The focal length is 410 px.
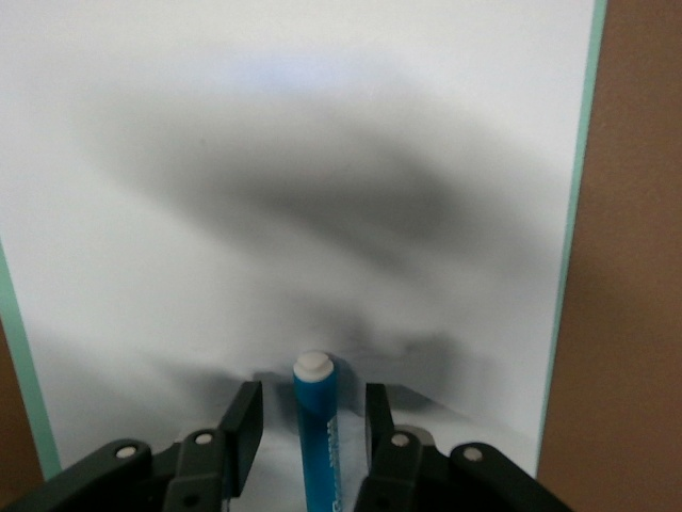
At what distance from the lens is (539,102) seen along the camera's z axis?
132mm

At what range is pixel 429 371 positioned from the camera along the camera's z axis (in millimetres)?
162

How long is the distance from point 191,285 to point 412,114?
0.102m

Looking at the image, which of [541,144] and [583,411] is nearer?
[541,144]

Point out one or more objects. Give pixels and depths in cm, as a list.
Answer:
- blue marker [317,428]: 15.4 cm

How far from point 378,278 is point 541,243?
0.059m

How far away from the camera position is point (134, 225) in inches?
6.01

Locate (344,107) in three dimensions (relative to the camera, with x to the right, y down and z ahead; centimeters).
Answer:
(0.0, -5.0, 13.6)

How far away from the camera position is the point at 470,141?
13.7 centimetres

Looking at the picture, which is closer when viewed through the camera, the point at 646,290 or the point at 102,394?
the point at 646,290

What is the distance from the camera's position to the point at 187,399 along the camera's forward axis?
173 mm

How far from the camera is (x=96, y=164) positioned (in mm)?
147

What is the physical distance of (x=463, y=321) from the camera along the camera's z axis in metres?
0.155

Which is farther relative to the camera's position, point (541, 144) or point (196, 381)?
point (196, 381)

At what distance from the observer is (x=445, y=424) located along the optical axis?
168mm

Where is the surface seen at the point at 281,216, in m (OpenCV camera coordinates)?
(-0.022, -0.015, 0.148)

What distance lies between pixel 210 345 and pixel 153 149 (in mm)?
77

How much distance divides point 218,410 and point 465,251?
12.0cm
